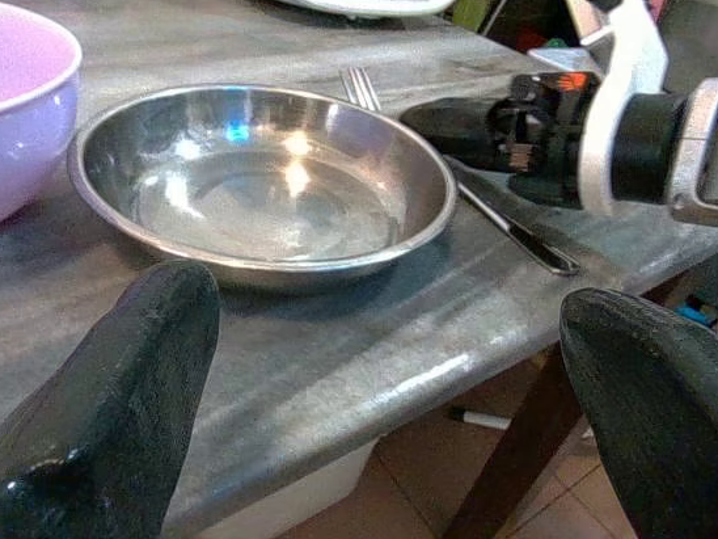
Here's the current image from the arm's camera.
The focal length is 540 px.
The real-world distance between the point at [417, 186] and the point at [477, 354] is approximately 8.9 cm.
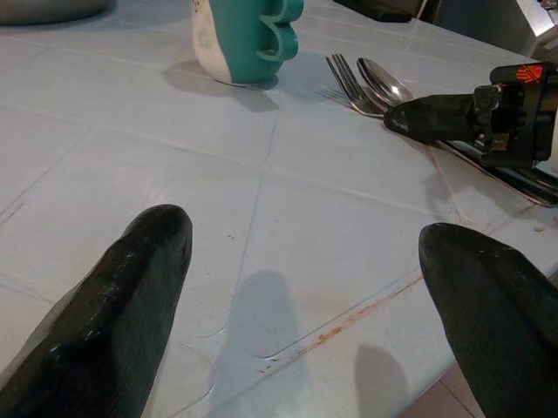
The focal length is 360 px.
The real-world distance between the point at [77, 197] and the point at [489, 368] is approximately 17.7 cm.
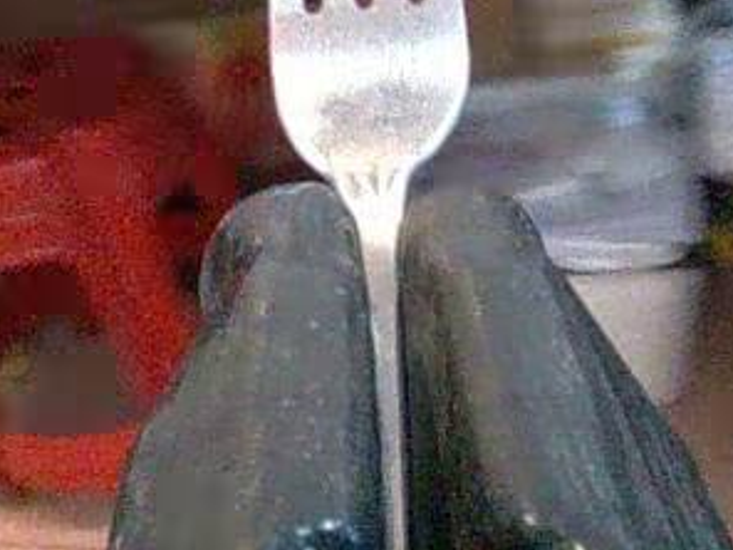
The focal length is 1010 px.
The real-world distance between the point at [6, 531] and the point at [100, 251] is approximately 42.4 cm.
